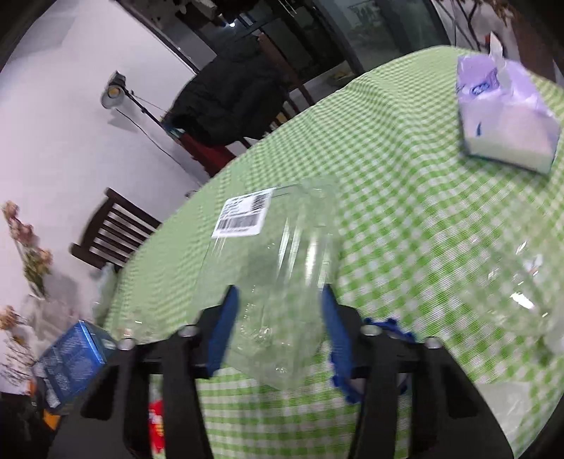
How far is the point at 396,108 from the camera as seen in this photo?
0.745 ft

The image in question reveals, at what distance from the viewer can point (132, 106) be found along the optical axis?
1.088 m

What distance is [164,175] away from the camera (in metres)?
1.386

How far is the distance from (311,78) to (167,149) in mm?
2464

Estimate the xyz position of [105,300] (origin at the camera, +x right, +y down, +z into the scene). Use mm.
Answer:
(-569, 213, 511)

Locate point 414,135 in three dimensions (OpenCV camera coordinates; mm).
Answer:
(148, -109, 189)

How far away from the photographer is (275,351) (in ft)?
0.520

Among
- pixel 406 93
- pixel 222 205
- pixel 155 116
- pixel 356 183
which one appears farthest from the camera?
pixel 155 116

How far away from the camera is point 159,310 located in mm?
311

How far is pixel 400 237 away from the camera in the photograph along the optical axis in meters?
0.150

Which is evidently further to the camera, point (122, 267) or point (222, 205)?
point (122, 267)

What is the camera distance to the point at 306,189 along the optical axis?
246 millimetres

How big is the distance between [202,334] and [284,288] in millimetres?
119

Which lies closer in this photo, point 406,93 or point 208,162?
point 406,93

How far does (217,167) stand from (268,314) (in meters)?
1.463

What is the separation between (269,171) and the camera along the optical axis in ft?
1.073

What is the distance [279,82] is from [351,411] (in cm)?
86.7

